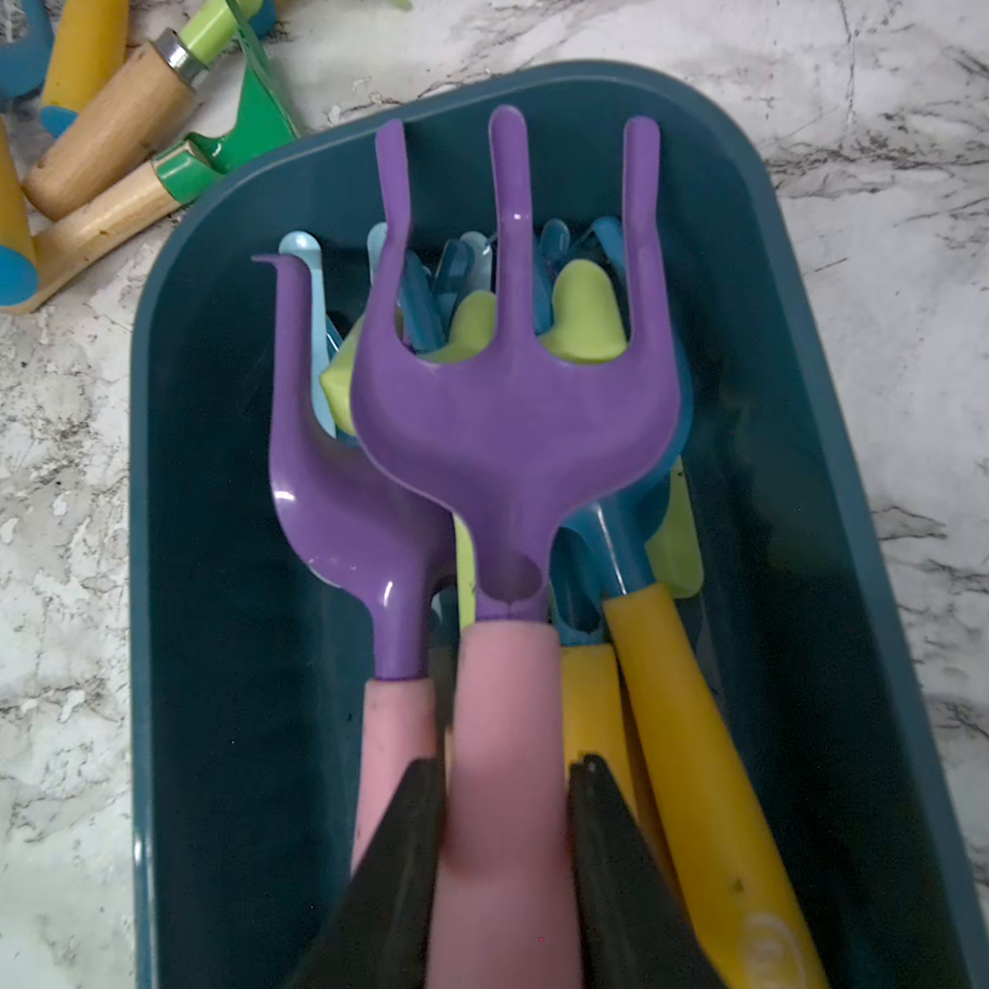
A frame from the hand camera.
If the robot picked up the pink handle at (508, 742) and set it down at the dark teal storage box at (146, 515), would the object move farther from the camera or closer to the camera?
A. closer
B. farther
B
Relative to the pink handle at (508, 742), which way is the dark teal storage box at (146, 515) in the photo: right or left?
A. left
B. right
A
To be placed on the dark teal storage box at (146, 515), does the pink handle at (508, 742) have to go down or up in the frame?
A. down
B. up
B
